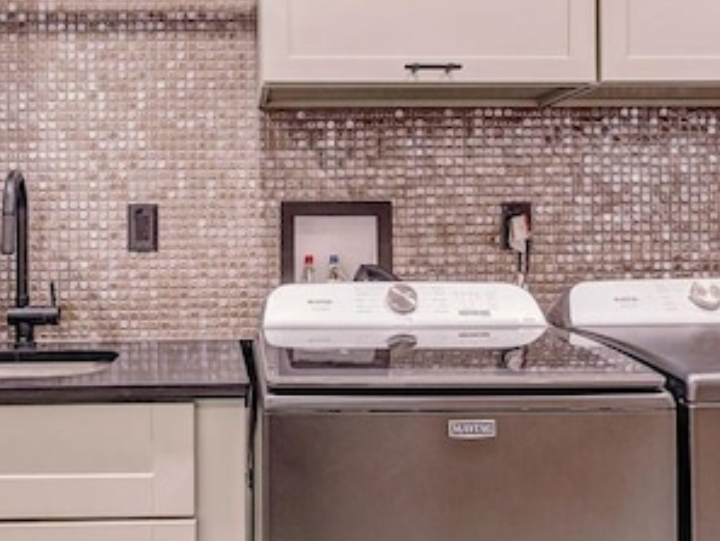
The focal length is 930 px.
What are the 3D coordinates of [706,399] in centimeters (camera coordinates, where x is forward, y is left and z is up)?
(156, -53, -20)

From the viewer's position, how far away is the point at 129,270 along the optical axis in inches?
85.6

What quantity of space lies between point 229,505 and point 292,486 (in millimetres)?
228

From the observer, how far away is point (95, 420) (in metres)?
1.58

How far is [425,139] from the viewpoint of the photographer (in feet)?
7.48

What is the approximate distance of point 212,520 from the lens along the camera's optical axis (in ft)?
5.38

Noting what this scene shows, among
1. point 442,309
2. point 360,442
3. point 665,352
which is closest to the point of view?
point 360,442

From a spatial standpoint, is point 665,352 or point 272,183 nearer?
point 665,352

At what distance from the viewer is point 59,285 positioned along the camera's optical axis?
2145mm

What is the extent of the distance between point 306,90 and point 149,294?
617 millimetres

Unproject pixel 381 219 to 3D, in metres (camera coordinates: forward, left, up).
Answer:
(2.26, -0.05, 0.12)

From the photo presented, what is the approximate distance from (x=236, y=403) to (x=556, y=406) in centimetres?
53

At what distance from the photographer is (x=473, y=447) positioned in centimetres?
151

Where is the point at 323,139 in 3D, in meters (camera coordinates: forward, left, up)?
(2.24, 0.09, 0.32)

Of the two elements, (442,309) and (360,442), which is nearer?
(360,442)

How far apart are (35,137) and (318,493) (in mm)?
1160

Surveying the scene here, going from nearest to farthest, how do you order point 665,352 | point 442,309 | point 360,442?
point 360,442
point 665,352
point 442,309

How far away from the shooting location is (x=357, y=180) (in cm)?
225

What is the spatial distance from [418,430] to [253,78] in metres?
1.06

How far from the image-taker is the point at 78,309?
215cm

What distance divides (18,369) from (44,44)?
768 mm

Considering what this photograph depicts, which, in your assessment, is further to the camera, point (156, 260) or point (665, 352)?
point (156, 260)

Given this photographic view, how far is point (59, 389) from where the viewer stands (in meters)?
1.56
